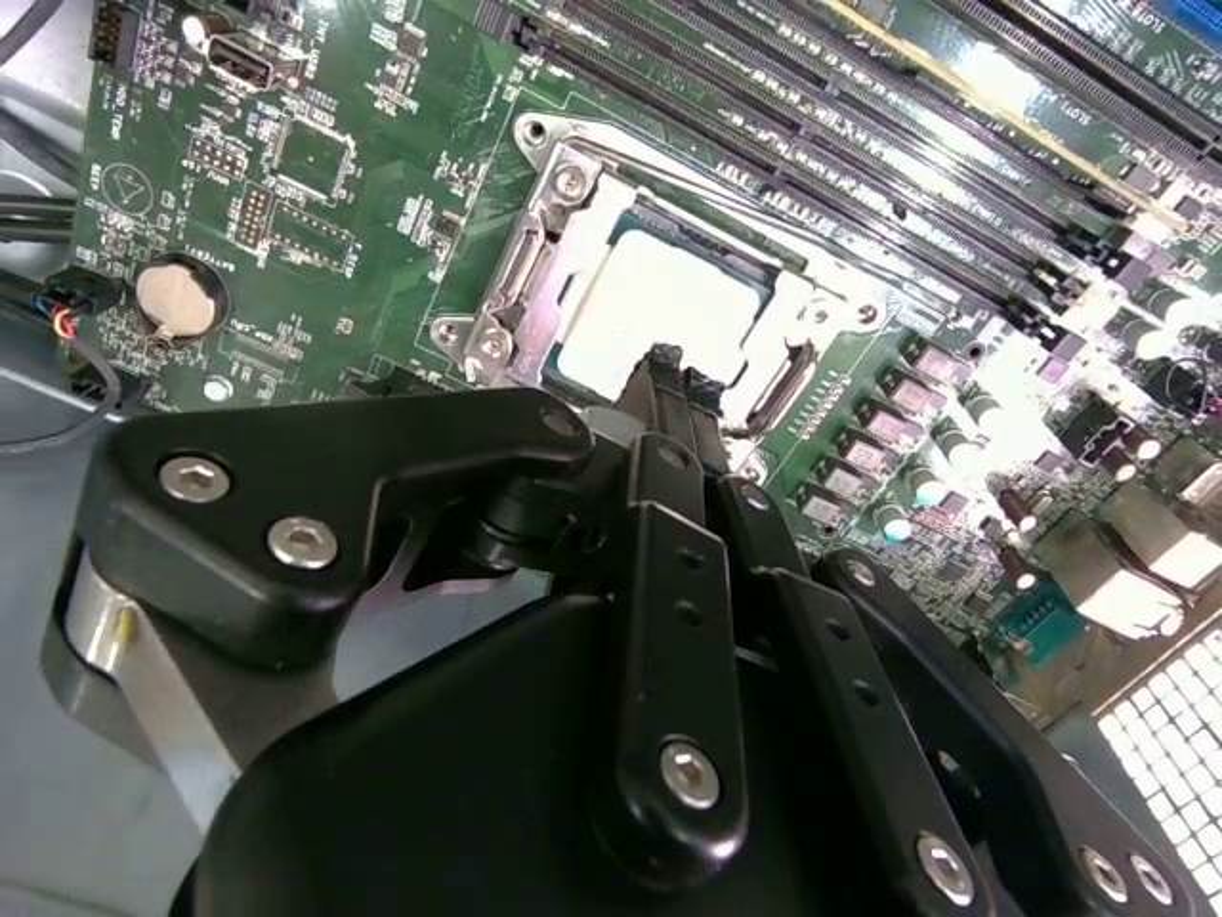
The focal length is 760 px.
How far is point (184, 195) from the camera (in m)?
0.186
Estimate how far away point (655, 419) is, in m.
0.137
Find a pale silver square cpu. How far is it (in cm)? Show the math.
Location: (652, 298)
Endpoints: (585, 296), (740, 367)
Size in pixels = √((740 - 585)² + (367 - 296)²) = 170 px
Physical size ≈ 4.3 cm
Depth = focal length × physical size / size in pixels = 760 × 4.3 / 170 = 19.2 cm
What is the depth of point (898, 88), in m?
0.165
